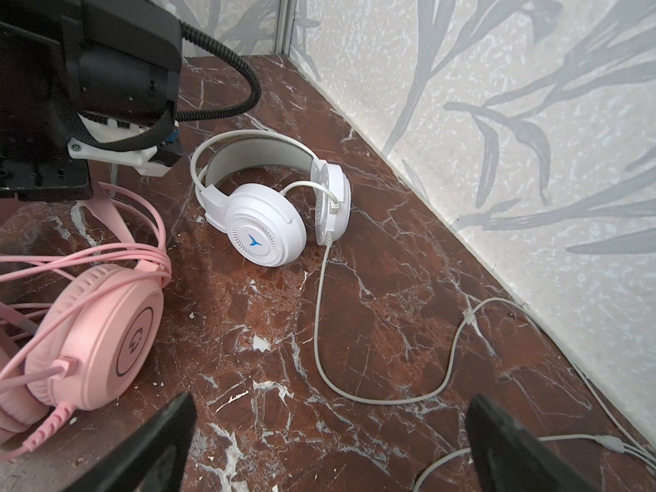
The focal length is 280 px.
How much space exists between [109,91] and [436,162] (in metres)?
0.484

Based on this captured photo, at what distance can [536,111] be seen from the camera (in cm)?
38.3

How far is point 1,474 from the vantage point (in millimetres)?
200

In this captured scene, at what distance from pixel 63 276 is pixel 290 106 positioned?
450 mm

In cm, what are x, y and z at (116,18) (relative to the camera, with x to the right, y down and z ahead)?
(-11.9, -12.0, 15.6)

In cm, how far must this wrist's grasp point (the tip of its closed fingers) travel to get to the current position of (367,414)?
23.3

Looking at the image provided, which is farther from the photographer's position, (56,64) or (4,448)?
(4,448)

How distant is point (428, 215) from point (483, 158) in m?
0.119

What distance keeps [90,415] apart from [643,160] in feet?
2.022

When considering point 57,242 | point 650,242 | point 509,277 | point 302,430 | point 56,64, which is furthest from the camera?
point 509,277

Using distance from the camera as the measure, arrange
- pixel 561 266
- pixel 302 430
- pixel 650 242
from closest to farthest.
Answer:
pixel 302 430 → pixel 650 242 → pixel 561 266

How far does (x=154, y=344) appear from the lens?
0.272 metres

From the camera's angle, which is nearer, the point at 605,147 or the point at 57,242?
the point at 57,242

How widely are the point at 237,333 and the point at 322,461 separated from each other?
14.3 centimetres

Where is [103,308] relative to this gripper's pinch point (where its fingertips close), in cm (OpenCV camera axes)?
(-15.4, -1.0, 9.7)

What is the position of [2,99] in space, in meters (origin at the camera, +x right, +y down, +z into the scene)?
(-0.199, -0.084, 0.169)

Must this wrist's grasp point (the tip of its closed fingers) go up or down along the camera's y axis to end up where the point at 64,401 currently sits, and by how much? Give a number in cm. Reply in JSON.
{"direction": "down", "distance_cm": 4.5}

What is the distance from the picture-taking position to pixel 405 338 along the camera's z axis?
35.2cm

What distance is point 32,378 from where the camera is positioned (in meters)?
0.166

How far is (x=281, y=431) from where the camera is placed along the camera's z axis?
0.262 metres

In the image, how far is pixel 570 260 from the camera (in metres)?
0.407

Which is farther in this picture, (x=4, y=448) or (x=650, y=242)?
(x=650, y=242)

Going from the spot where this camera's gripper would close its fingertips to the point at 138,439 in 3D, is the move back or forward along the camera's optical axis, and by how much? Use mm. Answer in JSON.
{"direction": "back", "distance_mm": 22}

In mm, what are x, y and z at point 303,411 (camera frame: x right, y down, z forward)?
(-25, 155, 276)

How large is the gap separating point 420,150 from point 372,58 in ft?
0.643

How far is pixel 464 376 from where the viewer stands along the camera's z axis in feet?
1.138

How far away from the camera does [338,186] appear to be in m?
0.324
